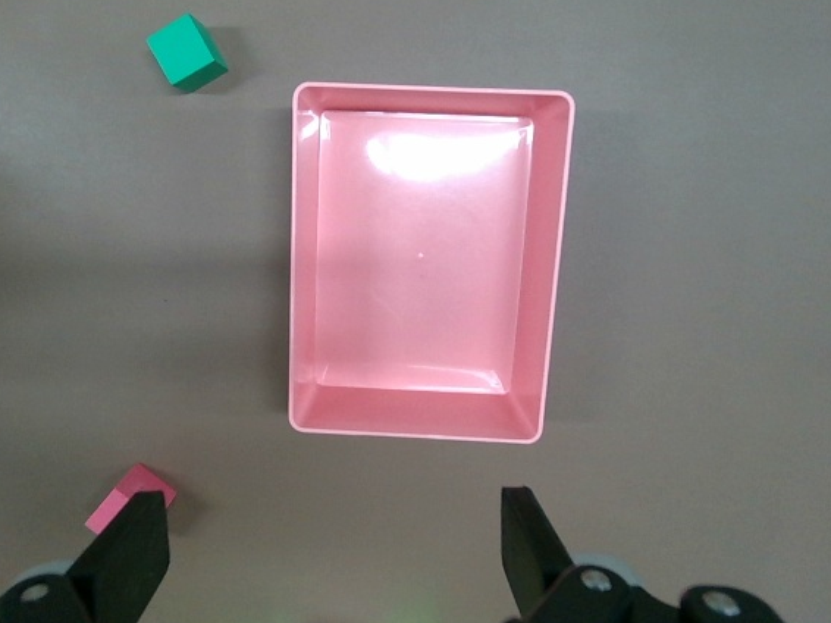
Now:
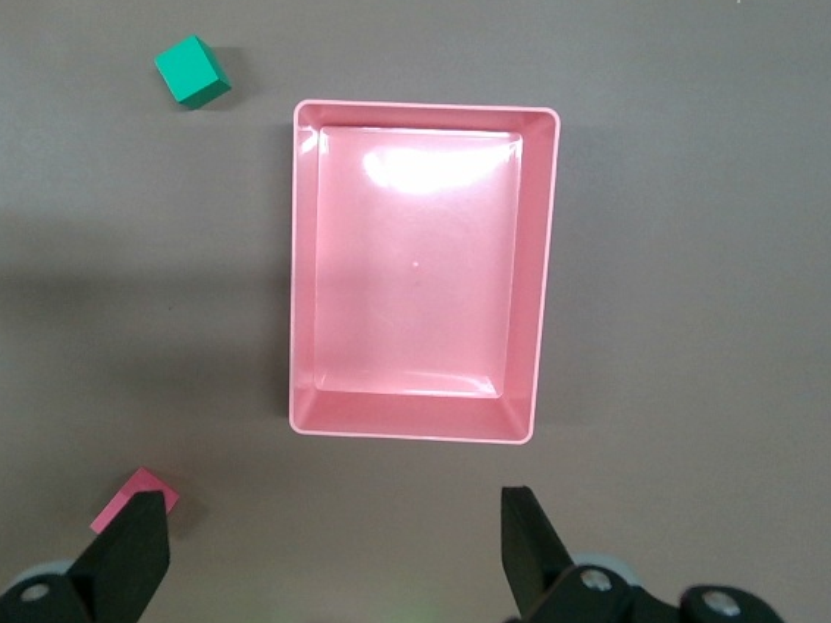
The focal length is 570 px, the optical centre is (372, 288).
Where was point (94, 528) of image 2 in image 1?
[92, 527]
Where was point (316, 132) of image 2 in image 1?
[317, 117]
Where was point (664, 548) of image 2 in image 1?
[675, 549]
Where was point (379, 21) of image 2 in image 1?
out of view
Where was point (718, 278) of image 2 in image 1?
[737, 270]
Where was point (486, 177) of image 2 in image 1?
[495, 164]
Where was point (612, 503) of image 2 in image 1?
[623, 502]
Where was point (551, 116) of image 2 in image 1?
[565, 100]
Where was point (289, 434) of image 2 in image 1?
[289, 431]
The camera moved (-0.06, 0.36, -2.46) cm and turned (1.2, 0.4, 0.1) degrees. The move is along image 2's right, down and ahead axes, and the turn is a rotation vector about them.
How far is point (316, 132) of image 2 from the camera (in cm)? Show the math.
In image 1: (317, 117)
Lens distortion: small
Corrected for the turn = (317, 117) rotated by (-1.2, -0.4, -0.1) degrees = (313, 130)
Disparity in x = 313 - 316 = -3 px, too small to triangulate
Estimated depth ≈ 59.9 cm
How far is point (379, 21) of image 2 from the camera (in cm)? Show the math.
In image 1: out of view, so can't triangulate
Estimated depth ≈ 58.9 cm
